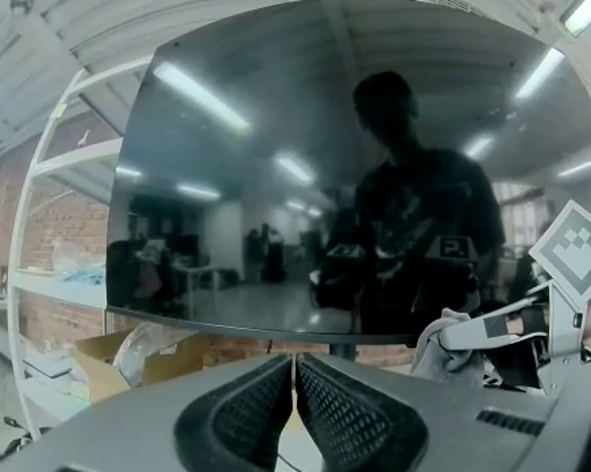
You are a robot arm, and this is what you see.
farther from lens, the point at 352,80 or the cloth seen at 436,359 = The point at 352,80
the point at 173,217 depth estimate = 31.6 centimetres
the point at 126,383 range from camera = 35.8 centimetres
